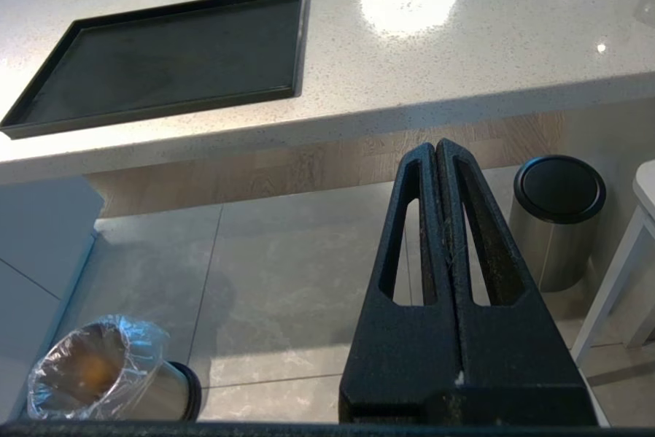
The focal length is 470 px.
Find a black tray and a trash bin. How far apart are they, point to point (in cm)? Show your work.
Black tray: at (200, 55), depth ≈ 61.4 cm
Trash bin: at (560, 193), depth ≈ 104.9 cm
Gap across the image ≈ 66.0 cm
Depth gap = 104.9 − 61.4 = 43.5 cm
Straight-line distance = √(gap across the image² + depth gap²) = √(66.0² + 43.5²) = 79.0 cm
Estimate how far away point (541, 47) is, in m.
0.542
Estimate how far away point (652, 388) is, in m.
1.039
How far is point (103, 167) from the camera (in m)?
0.543
